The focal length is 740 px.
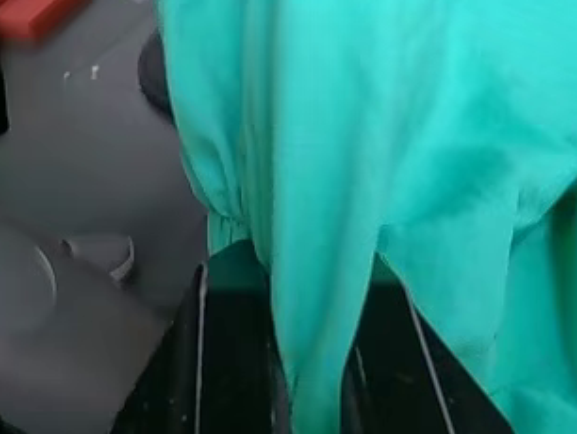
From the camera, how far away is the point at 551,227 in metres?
0.128

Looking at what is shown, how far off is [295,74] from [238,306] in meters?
0.023

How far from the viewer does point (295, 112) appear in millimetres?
72

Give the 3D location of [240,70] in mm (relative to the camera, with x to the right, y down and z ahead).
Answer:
(-6, -17, 86)

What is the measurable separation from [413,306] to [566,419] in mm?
51

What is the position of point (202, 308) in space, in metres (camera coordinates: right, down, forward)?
(-0.008, 0.009, 0.069)

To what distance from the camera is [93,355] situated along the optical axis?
378 millimetres

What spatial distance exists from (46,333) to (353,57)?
1.023 feet

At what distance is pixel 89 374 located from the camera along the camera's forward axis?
0.375 m

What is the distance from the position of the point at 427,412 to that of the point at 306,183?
0.023m

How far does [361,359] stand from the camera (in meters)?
0.068

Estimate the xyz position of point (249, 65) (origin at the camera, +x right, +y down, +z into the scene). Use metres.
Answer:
(-0.004, -0.017, 0.081)

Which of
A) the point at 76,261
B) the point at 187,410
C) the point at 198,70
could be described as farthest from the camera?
the point at 76,261

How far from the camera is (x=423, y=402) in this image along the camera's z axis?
6.7 cm

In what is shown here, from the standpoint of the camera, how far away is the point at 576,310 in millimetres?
119

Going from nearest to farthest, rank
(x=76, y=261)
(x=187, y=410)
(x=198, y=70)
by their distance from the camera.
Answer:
(x=187, y=410) < (x=198, y=70) < (x=76, y=261)

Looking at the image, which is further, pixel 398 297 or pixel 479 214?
pixel 479 214

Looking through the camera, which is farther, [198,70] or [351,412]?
[198,70]

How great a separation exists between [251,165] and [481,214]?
5.1 cm

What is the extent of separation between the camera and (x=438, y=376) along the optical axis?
0.068m

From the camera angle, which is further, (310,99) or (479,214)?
(479,214)

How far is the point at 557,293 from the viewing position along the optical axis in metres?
0.122
